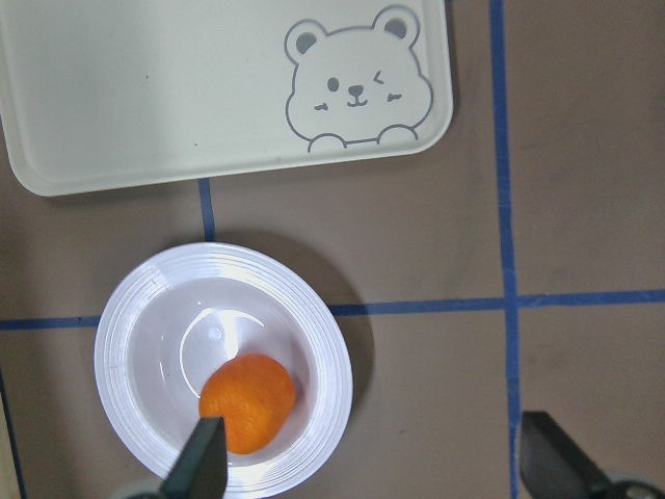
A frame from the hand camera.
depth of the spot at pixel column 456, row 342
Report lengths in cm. Around 36.5 cm
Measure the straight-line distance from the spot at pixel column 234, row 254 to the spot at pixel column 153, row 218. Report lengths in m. Around 0.087 m
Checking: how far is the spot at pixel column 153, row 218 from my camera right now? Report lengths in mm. Around 399 mm
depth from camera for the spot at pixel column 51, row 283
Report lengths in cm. Around 42.9 cm
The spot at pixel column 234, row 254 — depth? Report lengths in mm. Around 364 mm
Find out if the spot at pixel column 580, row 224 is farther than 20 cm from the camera Yes
